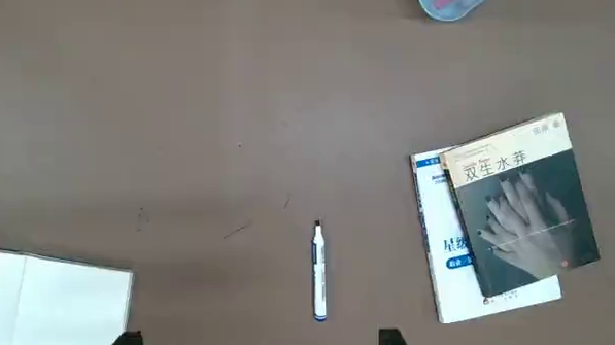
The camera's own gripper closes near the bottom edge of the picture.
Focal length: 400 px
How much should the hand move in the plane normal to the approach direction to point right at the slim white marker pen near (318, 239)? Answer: Right 0.050 meters and down 0.053 meters.
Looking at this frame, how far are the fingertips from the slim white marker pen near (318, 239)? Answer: Roughly 0.386 meters.
